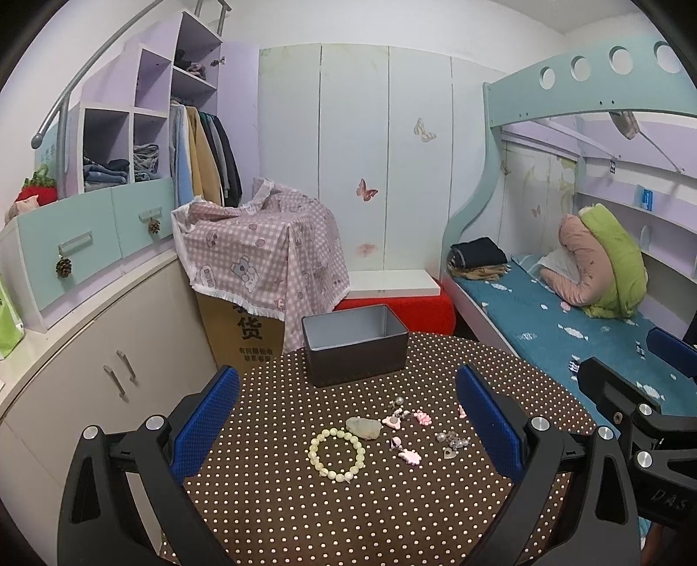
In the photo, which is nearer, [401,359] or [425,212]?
[401,359]

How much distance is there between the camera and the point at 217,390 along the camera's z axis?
87mm

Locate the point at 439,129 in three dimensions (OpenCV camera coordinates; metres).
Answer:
(0.538, -0.980, 1.347)

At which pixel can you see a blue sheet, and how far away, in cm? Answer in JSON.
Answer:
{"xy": [566, 331], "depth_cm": 90.9}

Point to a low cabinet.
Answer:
(100, 344)

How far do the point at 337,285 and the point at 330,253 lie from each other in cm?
18.3

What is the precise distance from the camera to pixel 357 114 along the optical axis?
1313 mm

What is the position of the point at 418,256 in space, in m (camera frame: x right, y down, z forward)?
(0.440, -0.228, 1.688)

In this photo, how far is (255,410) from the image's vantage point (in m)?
0.32

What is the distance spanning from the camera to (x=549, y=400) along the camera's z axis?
0.973ft

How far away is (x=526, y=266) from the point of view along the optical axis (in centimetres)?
154.5

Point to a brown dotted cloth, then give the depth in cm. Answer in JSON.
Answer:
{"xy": [305, 514], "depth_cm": 19.5}

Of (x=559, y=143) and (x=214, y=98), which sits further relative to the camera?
(x=559, y=143)

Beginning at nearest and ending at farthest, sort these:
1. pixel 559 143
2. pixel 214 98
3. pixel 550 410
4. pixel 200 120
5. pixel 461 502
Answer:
pixel 461 502 < pixel 550 410 < pixel 200 120 < pixel 214 98 < pixel 559 143

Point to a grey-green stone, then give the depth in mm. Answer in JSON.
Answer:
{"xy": [364, 427], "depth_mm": 294}

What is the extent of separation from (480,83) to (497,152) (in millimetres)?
490

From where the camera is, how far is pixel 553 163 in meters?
1.37

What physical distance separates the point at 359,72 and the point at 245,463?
5.818ft

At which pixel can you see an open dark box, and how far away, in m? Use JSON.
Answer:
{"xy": [355, 344], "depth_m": 0.354}

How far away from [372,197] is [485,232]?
0.79 metres

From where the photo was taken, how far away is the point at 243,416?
0.31m

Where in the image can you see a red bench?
[397, 305]

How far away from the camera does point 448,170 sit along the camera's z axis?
1.45 metres
